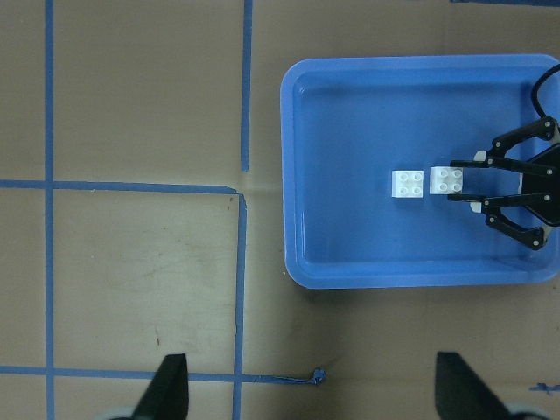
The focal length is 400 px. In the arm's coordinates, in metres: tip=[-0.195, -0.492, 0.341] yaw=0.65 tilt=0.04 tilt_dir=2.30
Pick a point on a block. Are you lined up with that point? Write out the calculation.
Block: at (407, 183)
Where the gripper would land: (294, 244)
Offset right in the image ≈ 0.135 m
Offset up in the image ≈ 0.070 m
Image right, in the arm's axes = (cos(yaw), sin(yaw)) = (cos(0.65), sin(0.65)) = (0.796, 0.605)
Image up, in the arm's axes = (-sin(yaw), cos(yaw)) = (-0.605, 0.796)
Move = offset right · image right + offset up · image up = 0.135 · (0.796, 0.605) + 0.070 · (-0.605, 0.796) = (0.065, 0.137) m
New position = tip + move = (-0.195, -0.492) + (0.065, 0.137) = (-0.130, -0.355) m
Distance to move = √(0.065² + 0.137²) = 0.152 m
Lined up (within 0.02 m)? 0.152 ≥ 0.02, so no
